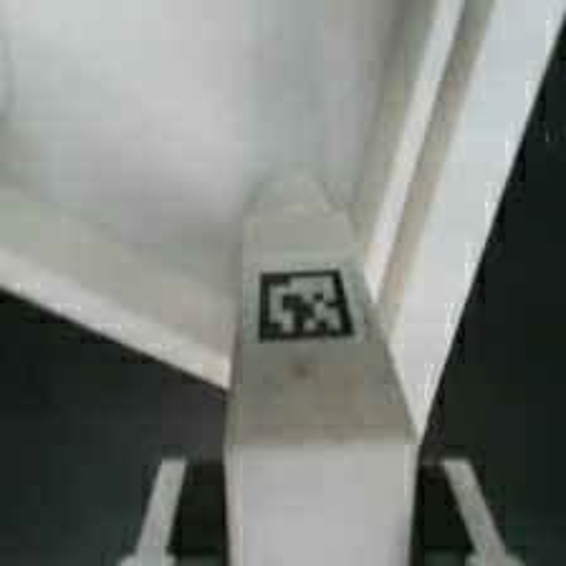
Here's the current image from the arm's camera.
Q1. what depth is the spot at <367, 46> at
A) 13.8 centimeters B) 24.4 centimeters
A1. A) 13.8 centimeters

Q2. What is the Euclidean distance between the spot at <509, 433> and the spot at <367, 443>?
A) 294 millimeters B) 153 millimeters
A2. B) 153 millimeters

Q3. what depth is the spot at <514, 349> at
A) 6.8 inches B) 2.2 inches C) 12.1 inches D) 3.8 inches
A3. A) 6.8 inches

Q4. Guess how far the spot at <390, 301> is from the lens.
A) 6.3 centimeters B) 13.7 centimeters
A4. B) 13.7 centimeters

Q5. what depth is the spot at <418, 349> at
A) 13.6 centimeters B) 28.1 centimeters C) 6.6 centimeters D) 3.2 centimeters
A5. A) 13.6 centimeters

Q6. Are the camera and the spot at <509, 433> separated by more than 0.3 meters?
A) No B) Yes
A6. A) No

